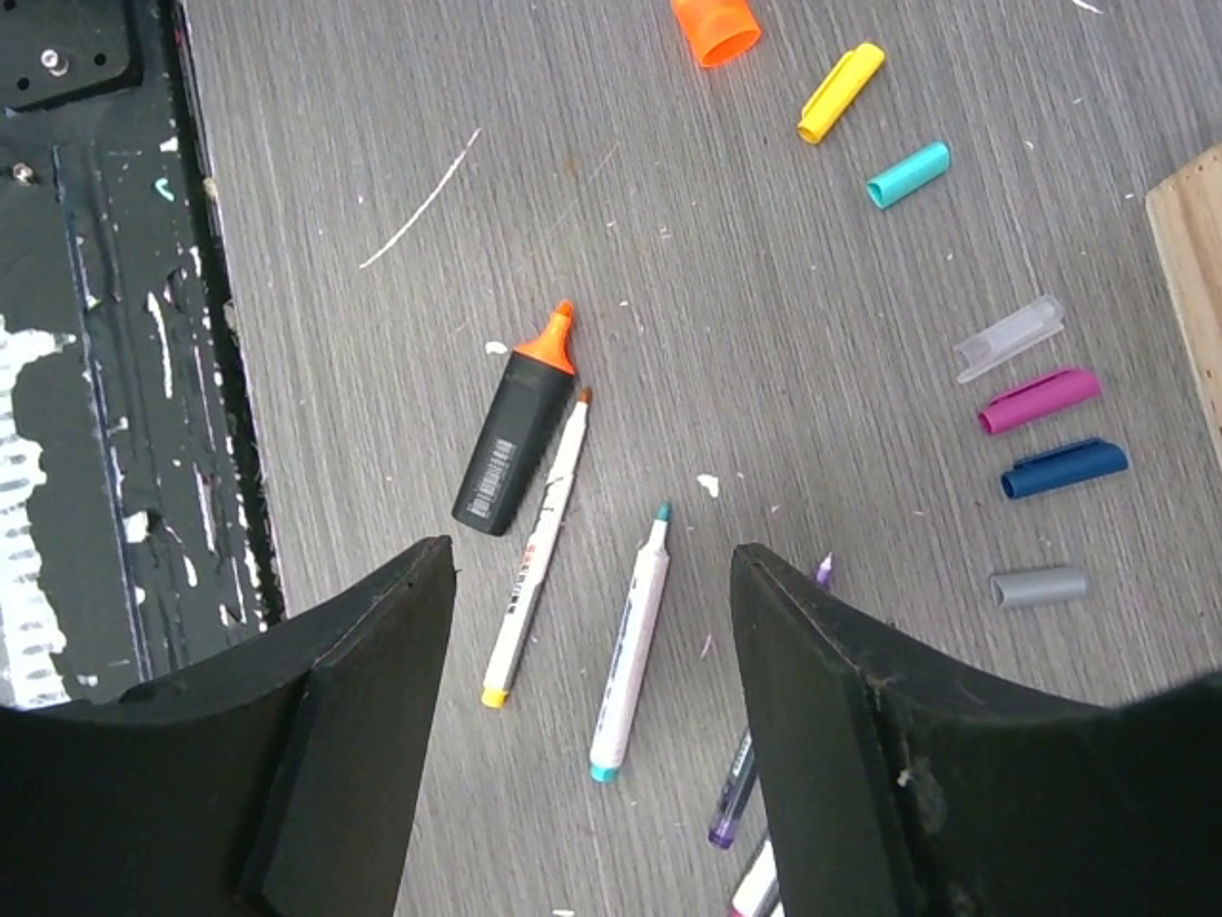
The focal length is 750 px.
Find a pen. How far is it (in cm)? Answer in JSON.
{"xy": [527, 583], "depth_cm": 30.4}
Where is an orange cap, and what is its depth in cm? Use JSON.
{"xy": [732, 33], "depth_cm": 29.8}
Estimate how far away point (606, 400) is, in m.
0.312
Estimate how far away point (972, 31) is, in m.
0.300
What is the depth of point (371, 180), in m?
0.331
